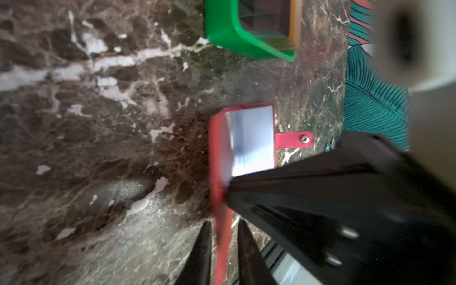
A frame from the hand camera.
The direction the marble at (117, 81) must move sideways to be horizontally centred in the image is right.
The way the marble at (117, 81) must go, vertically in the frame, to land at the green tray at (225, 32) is up.
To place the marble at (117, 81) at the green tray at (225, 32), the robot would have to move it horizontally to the right in the image.
